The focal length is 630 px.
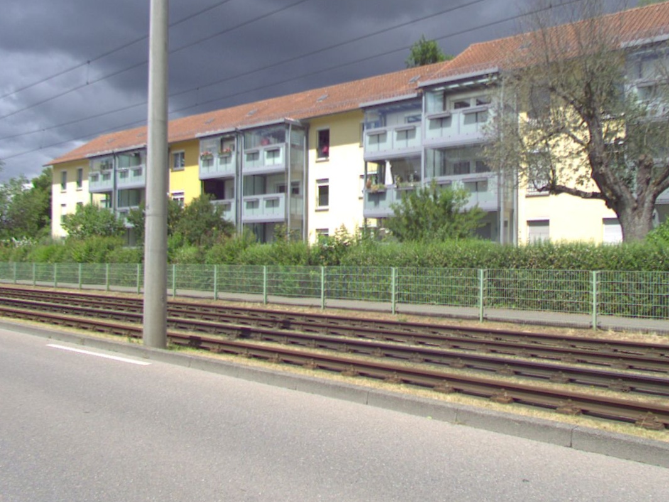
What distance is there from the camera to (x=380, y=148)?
1127 inches

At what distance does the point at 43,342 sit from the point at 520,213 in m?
19.0

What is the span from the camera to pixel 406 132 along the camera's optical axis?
28052mm

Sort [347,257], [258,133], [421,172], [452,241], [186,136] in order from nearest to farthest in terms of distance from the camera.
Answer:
[452,241], [347,257], [421,172], [258,133], [186,136]

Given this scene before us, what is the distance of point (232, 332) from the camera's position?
1263 centimetres

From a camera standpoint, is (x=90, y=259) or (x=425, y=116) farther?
(x=90, y=259)

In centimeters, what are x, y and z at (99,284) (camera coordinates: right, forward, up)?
(-1155, 3137, -157)

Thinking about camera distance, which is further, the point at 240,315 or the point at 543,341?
the point at 240,315

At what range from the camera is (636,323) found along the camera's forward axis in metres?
12.6

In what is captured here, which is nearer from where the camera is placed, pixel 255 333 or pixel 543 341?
pixel 543 341

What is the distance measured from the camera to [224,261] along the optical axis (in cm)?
2402

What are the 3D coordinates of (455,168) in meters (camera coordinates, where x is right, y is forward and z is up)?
(5.23, 26.93, 3.51)

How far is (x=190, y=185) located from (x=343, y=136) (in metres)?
12.9

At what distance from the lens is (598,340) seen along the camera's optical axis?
10561mm

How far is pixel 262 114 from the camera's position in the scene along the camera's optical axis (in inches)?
1533

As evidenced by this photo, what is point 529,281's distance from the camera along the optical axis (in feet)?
50.6

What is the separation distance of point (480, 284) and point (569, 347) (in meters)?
4.41

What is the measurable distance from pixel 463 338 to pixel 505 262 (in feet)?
18.9

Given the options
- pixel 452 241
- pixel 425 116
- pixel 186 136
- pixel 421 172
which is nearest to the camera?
pixel 452 241

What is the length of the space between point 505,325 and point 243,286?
12406 mm

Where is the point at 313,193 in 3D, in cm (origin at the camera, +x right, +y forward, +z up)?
(-112, 3397, 304)

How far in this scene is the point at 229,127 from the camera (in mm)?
38956

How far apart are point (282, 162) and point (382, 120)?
227 inches
